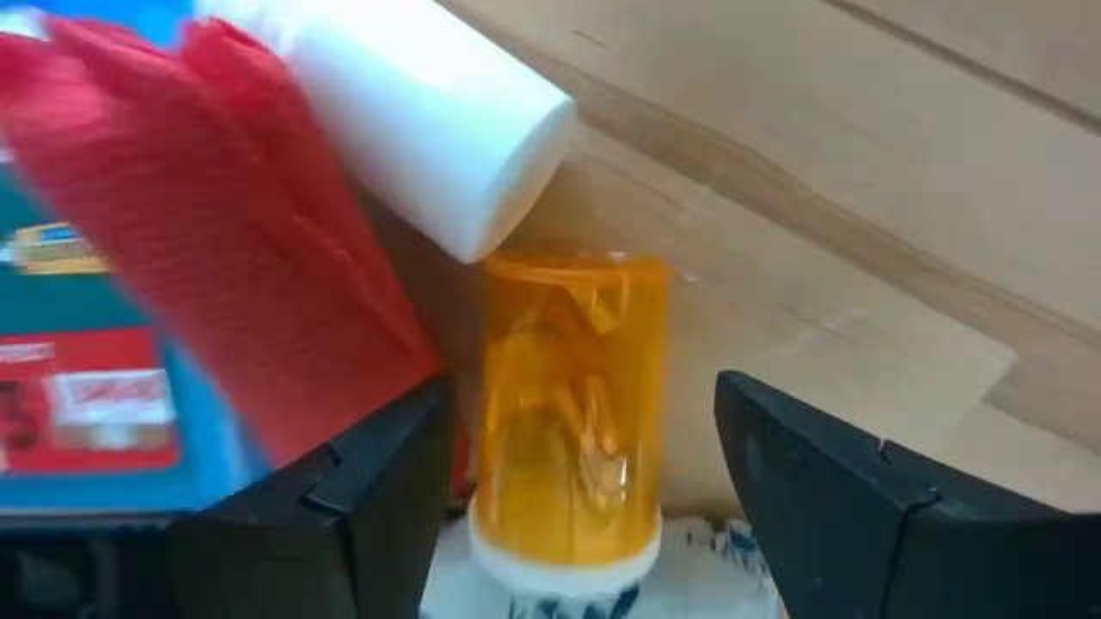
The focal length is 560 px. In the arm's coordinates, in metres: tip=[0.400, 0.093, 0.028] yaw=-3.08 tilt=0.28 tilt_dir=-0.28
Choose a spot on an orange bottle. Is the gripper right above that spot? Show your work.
Orange bottle: at (572, 413)
Where the gripper would land: (608, 397)
Offset right in the image ≈ -0.007 m
Offset up in the image ≈ -0.003 m
Image right, in the arm's axes = (cos(yaw), sin(yaw)) = (cos(-3.08), sin(-3.08)) = (-0.998, -0.062)
Image up, in the arm's axes = (-sin(yaw), cos(yaw)) = (0.062, -0.998)
Move = offset right × image right + offset up × image up = -0.007 × (-0.998, -0.062) + (-0.003) × (0.062, -0.998) = (0.007, 0.003) m
Goal = tip + move = (0.400, 0.093) + (0.007, 0.003) = (0.407, 0.096) m
Length of the move = √(0.007² + 0.003²) = 0.008 m
Lined up (within 0.02 m)? 0.008 < 0.02, so yes
